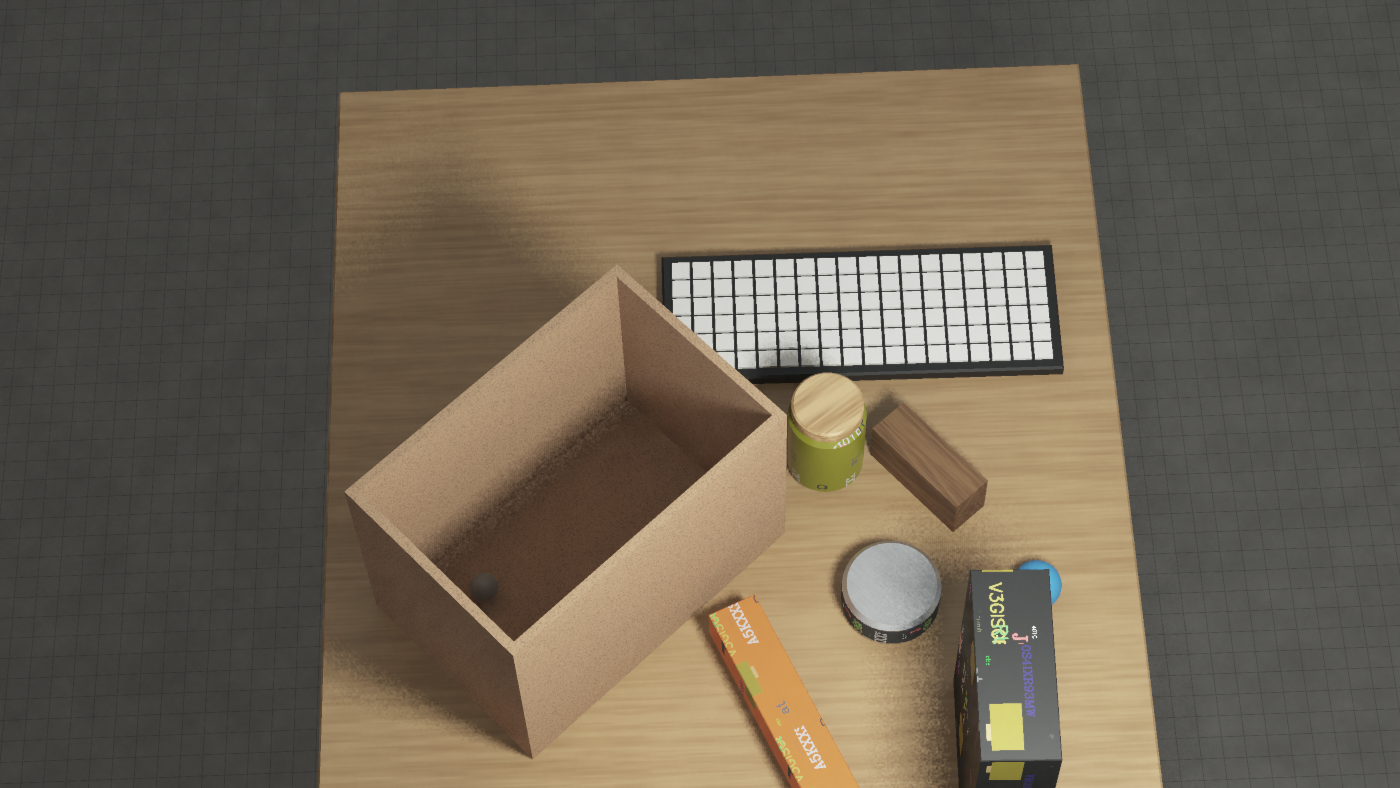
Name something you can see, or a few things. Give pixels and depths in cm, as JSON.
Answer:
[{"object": "box", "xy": [1007, 683], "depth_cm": 221.9}, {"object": "jar", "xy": [826, 432], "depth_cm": 245.5}]

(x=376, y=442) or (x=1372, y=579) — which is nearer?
(x=376, y=442)

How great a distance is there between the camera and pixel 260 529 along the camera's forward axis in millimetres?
3555

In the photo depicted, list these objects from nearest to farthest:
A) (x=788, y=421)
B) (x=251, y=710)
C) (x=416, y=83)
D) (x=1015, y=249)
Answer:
1. (x=788, y=421)
2. (x=1015, y=249)
3. (x=251, y=710)
4. (x=416, y=83)

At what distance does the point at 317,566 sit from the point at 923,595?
1254 millimetres

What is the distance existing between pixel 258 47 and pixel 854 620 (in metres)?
1.74

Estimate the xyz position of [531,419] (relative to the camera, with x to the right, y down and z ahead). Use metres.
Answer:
(-0.144, 0.022, 2.466)

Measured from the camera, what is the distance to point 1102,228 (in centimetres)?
373.8

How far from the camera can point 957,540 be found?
2.52 meters

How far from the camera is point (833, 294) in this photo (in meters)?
2.62

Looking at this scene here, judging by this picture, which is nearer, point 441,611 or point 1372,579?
point 441,611

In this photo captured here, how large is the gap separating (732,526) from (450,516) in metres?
0.25

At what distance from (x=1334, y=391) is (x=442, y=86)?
4.042 ft

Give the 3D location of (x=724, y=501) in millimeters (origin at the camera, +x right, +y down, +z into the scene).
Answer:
(20, 88, 2363)

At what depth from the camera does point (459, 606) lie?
89.36 inches

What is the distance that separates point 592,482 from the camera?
255.4cm

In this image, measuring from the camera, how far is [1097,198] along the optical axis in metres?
3.76

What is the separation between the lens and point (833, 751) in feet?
7.85
